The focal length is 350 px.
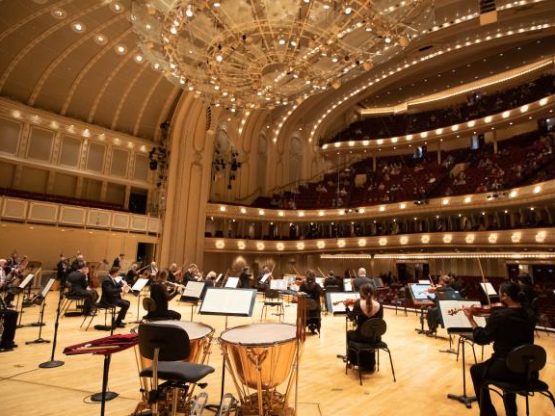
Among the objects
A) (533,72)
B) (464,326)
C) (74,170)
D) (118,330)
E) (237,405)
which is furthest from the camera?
(533,72)

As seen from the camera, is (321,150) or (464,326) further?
(321,150)

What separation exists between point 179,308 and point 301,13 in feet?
31.1

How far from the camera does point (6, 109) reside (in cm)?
1677

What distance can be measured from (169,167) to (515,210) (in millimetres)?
19001

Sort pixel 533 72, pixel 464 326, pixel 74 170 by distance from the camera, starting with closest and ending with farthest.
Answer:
pixel 464 326
pixel 74 170
pixel 533 72

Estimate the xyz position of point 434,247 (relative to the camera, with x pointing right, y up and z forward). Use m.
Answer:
(8.77, -2.24, 18.62)

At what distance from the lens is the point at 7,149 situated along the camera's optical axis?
17.0 metres

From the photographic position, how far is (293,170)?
28007 millimetres

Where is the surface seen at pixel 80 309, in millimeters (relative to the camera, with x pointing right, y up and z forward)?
(-5704, -2978, 10823)

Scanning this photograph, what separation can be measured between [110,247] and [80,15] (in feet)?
34.1

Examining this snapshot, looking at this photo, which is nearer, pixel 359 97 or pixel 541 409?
pixel 541 409

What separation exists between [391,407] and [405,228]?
19425 mm

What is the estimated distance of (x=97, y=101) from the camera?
1882cm

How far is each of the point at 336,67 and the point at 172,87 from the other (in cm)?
1383

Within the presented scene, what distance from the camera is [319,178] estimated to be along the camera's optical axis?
28629mm

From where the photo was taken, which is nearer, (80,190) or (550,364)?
(550,364)

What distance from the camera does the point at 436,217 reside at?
67.1 feet

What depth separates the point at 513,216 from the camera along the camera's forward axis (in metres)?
18.0

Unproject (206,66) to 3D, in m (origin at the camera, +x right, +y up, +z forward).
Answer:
(-1.57, 3.20, 8.08)

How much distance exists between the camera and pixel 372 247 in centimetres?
2045

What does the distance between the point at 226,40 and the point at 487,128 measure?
861 inches

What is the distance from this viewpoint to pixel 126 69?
18024 mm
